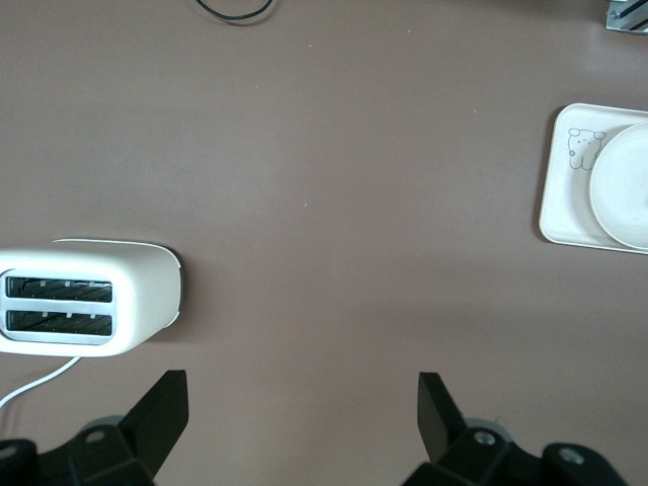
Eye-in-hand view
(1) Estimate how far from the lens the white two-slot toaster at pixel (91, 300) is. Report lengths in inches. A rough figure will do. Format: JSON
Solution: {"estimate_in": 19}
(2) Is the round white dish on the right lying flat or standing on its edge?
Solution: Lying flat
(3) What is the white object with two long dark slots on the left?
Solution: A toaster
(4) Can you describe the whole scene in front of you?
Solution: I see a plain brownish-grey surface with a white two-slot toaster on the left and a white tray holding a round white plate on the right. Part of a black cable and a bit of a metallic object show at the top edge, and my black gripper fingers are at the bottom.
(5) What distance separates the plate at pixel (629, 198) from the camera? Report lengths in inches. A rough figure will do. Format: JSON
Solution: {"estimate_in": 25}
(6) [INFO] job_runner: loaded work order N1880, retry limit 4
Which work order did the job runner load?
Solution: The job runner loaded work order N1880.
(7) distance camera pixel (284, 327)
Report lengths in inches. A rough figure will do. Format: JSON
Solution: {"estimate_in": 25}
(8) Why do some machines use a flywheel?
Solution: A flywheel stores rotational energy and helps keep the machine's speed steady.
